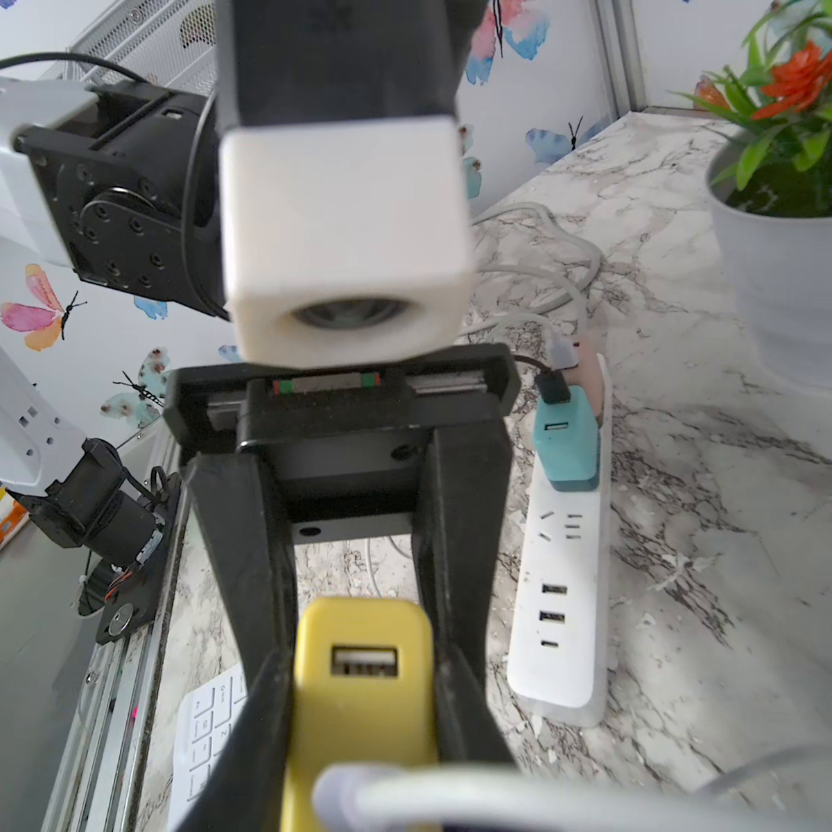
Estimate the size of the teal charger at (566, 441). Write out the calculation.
Actual size: about 5.0 cm
Opposite edges: (566, 401), (566, 491)
Size in the image = 491 - 401 = 90 px
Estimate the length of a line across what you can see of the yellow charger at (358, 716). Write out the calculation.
Actual size: about 2.4 cm
Opposite edges: (292, 711), (434, 723)
Size in the image = sqrt((434 - 292)^2 + (723 - 711)^2) = 143 px
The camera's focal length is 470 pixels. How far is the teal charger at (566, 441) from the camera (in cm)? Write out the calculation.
Distance = focal length * actual size / size in the image = 470 * 5.0 / 90 = 26.1 cm
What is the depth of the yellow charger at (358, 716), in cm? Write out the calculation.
Distance = focal length * actual size / size in the image = 470 * 2.4 / 143 = 7.9 cm
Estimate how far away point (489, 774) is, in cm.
6.4
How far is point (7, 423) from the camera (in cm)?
37.2
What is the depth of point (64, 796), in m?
0.37
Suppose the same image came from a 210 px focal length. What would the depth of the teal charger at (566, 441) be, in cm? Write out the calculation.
Distance = focal length * actual size / size in the image = 210 * 5.0 / 90 = 11.7 cm
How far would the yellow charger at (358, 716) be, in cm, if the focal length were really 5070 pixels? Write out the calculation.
Distance = focal length * actual size / size in the image = 5070 * 2.4 / 143 = 85.1 cm
